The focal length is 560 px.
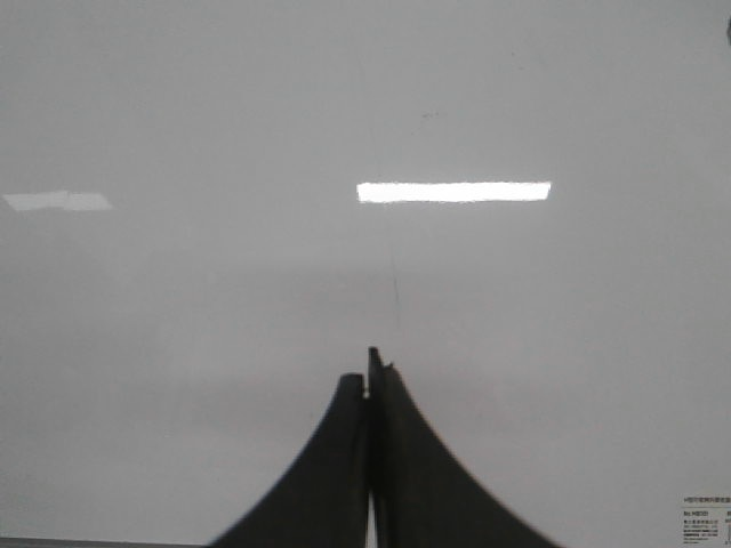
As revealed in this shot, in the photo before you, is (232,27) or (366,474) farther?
(232,27)

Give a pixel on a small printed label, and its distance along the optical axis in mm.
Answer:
[703,507], 318 mm

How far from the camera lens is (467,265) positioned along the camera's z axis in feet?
1.03

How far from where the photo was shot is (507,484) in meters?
0.33

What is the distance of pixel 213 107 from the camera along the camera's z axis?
0.32m

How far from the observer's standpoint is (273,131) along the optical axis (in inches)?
12.35

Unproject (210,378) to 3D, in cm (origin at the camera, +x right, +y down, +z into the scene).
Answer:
(-8.9, 6.9, 33.3)

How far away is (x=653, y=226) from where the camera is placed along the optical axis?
303 millimetres

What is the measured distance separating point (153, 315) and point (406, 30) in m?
0.21

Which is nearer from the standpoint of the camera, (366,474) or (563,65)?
(366,474)

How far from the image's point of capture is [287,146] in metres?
0.31

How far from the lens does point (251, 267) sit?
324 millimetres

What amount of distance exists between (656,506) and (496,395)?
10.9 cm

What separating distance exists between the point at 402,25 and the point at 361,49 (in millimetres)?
25

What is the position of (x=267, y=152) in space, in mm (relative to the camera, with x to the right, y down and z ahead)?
(-53, -61, 316)

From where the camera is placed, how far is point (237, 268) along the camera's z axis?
0.33 metres

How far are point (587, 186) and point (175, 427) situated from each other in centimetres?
27.3
